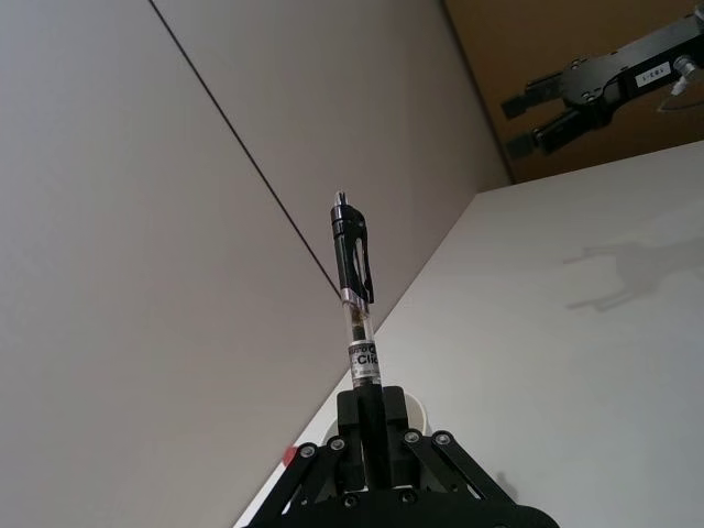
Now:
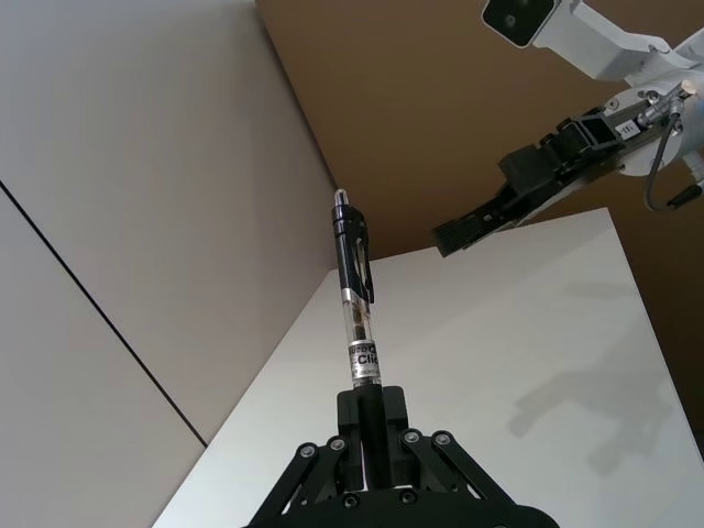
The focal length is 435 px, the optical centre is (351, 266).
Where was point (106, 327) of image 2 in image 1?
[287, 232]
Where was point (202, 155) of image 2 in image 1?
[364, 83]
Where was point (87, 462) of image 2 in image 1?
[274, 339]
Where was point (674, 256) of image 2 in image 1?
out of view
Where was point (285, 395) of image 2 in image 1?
[434, 307]
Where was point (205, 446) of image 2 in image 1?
hidden
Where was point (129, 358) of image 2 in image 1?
[304, 260]
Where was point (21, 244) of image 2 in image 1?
[229, 157]
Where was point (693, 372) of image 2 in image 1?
out of view
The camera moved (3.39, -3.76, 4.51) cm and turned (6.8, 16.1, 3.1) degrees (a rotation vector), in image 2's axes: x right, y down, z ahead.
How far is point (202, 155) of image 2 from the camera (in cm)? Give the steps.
Match in image 1: (364, 83)
Lens distortion: small
Without the rotation = (364, 83) rotated by (-6.8, -16.1, -3.1) degrees = (233, 139)
Parallax in x = 233 - 202 = 31 px
Pixels from centre = 233 - 351 = -118 px
Depth = (focal length · move right - pixels from centre · move ahead) / parallax = (435 · 3.39 - (-118) · 4.51) / 31 = (1474.65 - (-532.18)) / 31 = 2006.83 / 31 = 64.7 cm
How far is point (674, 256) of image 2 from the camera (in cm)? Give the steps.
Match in image 1: out of view, so can't triangulate
Depth by eye ≈ 72.7 cm
